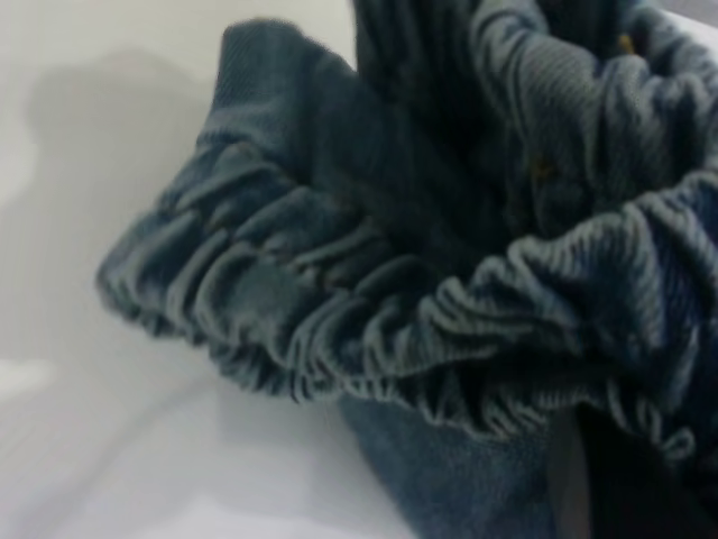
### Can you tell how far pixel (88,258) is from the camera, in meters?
About 0.229 m.

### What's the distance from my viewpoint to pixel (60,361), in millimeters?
About 219 mm.

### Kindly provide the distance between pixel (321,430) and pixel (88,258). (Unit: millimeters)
About 104 mm.

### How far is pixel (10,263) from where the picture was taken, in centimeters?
About 21.7 cm.

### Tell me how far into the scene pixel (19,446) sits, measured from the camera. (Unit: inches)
About 8.2 in.

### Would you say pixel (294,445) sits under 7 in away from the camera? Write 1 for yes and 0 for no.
0

